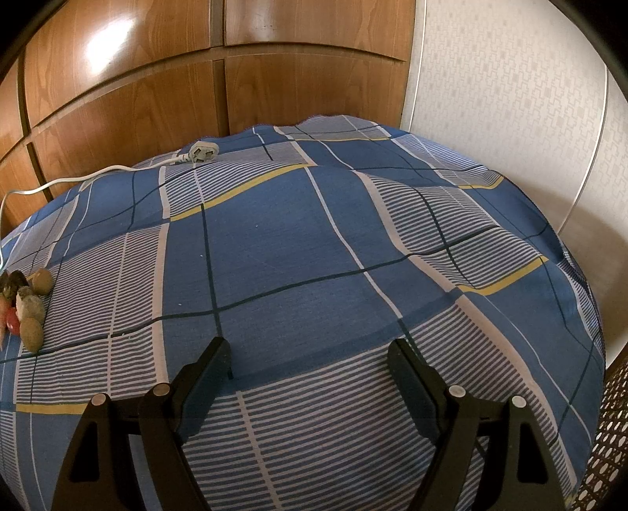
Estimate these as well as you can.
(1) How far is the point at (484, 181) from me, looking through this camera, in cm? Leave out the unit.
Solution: 27.2
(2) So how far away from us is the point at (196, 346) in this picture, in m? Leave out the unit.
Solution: 0.109
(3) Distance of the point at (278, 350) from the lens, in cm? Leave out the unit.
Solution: 11.2
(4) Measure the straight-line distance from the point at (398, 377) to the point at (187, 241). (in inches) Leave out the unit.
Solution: 6.4
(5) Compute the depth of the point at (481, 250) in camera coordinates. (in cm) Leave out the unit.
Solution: 15.2
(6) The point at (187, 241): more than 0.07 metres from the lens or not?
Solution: Yes.
